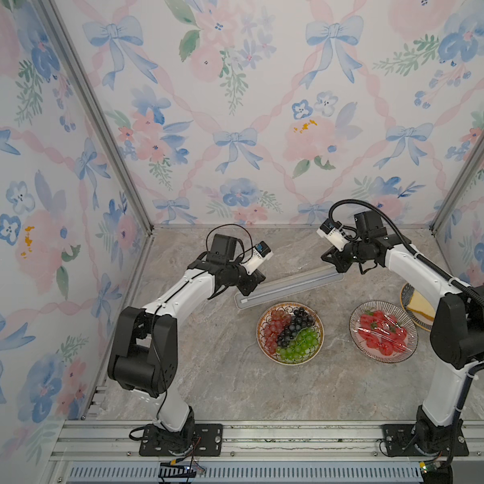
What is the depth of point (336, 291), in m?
1.05
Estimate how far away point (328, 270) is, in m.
0.97
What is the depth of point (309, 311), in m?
0.95
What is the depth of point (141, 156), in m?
1.02
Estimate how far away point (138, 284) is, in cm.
108.2
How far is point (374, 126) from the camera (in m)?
0.95
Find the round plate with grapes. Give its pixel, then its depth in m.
(288, 330), 0.901 m
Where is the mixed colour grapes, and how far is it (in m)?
(286, 330), 0.902 m
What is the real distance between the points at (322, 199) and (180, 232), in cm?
58.6
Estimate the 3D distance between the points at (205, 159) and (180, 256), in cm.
36.8
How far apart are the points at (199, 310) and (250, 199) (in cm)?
46.5
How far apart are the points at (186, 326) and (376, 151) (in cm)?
85.1
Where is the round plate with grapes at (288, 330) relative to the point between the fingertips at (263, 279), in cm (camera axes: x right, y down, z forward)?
7.3, 15.2, -1.4
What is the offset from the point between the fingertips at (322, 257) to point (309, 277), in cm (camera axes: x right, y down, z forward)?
-3.8, 6.3, 3.0
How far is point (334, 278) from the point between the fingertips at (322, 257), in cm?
9.5
